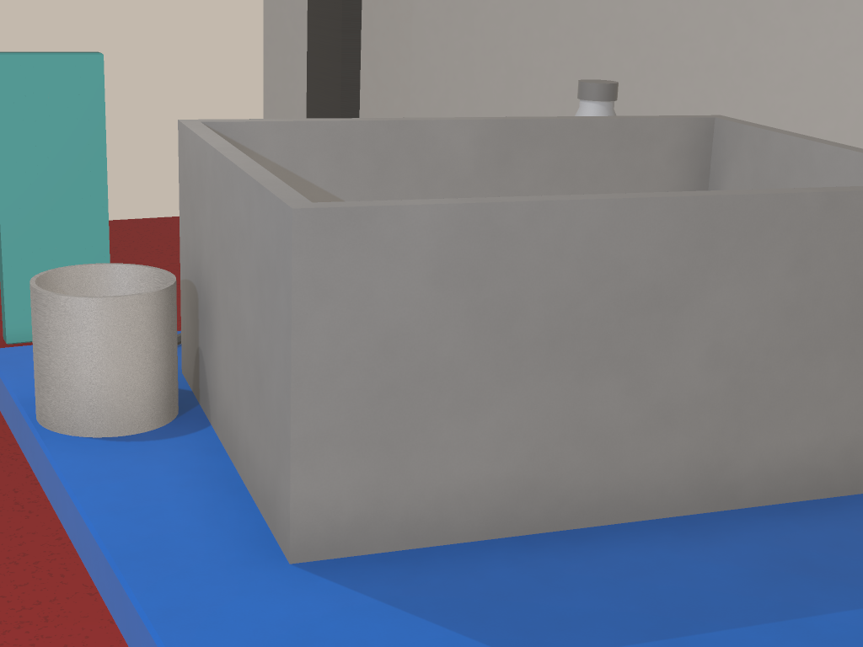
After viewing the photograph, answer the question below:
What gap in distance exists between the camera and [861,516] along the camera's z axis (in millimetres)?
705

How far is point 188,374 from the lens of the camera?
873 millimetres

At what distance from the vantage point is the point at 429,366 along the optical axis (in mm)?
624

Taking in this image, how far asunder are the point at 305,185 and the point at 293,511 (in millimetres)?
315

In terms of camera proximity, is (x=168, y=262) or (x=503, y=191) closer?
(x=503, y=191)

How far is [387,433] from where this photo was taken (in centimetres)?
62.6

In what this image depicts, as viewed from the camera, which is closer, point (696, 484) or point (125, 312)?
point (696, 484)

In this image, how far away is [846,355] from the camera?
706mm

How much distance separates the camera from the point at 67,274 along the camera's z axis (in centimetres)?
82.0

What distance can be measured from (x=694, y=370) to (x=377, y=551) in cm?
18.4

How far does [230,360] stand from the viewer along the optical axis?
0.734m

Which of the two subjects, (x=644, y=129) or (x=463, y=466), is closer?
(x=463, y=466)

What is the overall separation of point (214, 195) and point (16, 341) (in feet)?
10.296

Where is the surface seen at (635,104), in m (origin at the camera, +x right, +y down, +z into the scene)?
(0.725, -0.779, 4.741)

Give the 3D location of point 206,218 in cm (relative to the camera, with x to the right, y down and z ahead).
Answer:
(-13.1, -6.1, 77.6)

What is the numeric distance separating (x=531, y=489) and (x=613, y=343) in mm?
83

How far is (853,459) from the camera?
0.727 metres
